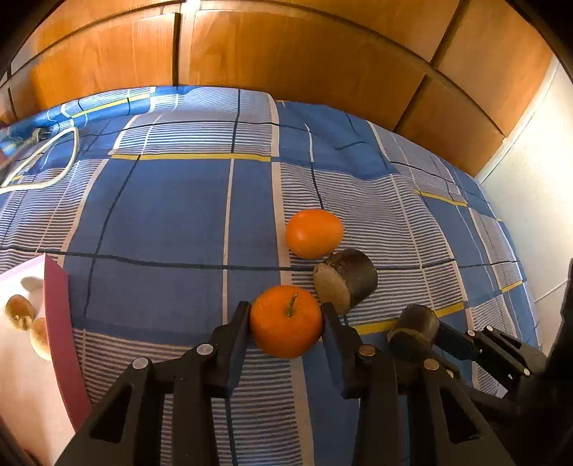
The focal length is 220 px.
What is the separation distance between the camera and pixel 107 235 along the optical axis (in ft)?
0.39

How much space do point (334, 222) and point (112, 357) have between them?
163 mm

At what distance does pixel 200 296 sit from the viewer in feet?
0.40

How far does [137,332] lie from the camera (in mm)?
99

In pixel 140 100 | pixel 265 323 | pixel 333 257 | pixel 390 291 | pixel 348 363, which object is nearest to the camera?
pixel 348 363

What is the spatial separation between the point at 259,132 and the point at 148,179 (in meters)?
0.12

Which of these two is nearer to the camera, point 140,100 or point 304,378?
point 304,378

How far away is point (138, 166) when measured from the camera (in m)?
0.16

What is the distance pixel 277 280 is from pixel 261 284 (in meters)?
0.01

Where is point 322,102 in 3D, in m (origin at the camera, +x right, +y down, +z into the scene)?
(0.060, -0.229, 0.286)

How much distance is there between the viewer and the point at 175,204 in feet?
0.49

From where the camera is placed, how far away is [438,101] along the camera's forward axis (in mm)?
267

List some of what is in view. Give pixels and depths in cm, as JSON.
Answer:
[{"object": "bedsheet", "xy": [161, 208], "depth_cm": 14.4}]

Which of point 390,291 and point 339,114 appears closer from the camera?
point 390,291

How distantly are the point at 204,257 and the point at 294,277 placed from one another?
6.1 cm

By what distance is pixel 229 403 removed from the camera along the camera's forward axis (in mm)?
94

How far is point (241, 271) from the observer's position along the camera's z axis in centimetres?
13.8

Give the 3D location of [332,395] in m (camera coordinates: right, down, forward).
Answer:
(0.028, 0.087, 0.108)
